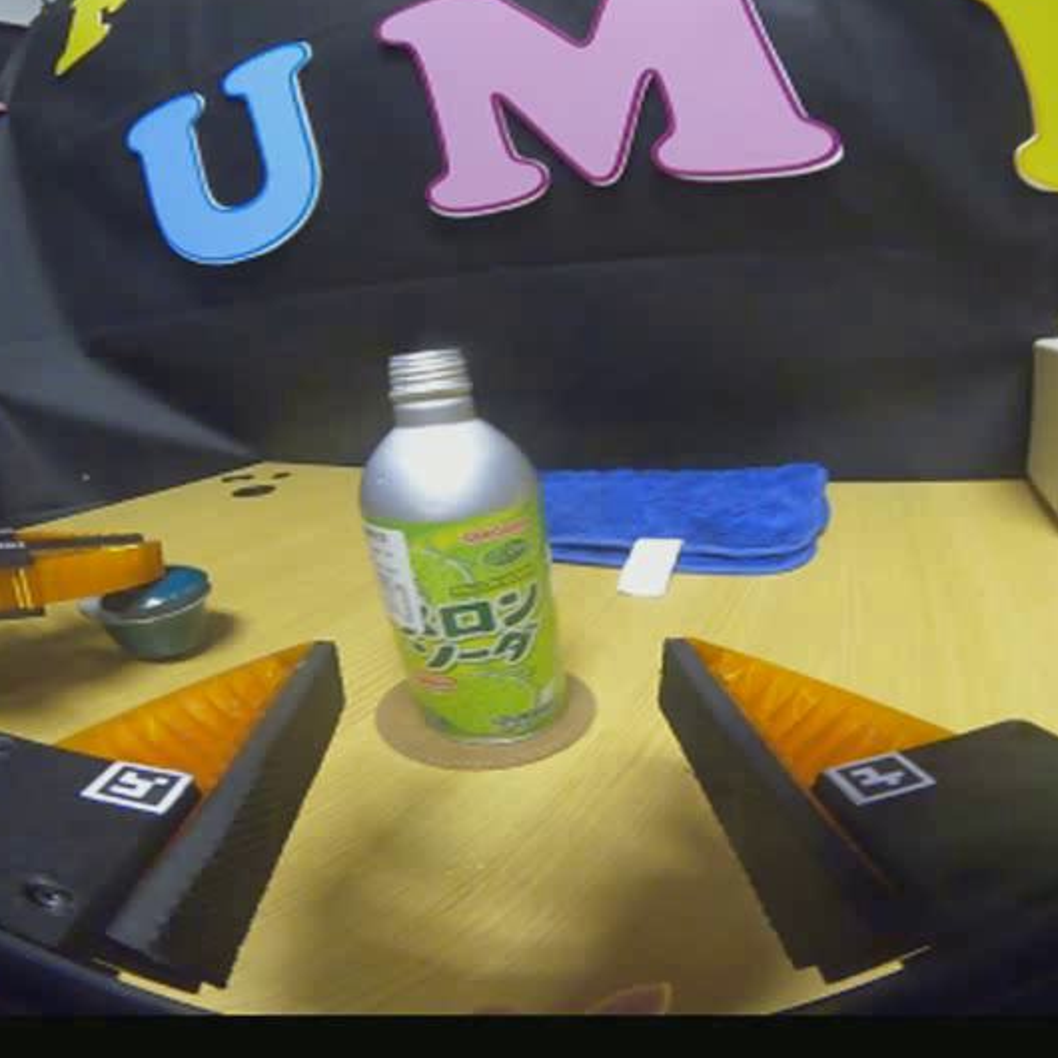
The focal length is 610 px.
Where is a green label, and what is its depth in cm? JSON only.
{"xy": [466, 567], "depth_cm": 19.1}
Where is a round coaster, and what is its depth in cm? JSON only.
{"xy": [414, 737], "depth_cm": 23.1}
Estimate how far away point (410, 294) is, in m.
0.562
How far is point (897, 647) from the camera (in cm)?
22.9
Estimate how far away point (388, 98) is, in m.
0.462
